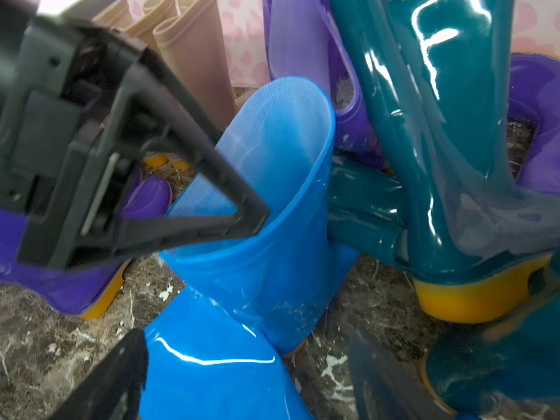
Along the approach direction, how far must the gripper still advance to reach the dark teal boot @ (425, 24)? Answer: 21.8 cm.
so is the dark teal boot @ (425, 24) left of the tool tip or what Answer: No.
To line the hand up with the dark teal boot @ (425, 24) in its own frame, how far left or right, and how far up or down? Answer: Right: 15.7 cm / up: 9.3 cm.
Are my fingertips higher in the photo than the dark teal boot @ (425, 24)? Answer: No.
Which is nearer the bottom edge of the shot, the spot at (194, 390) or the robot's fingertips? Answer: The spot at (194, 390).
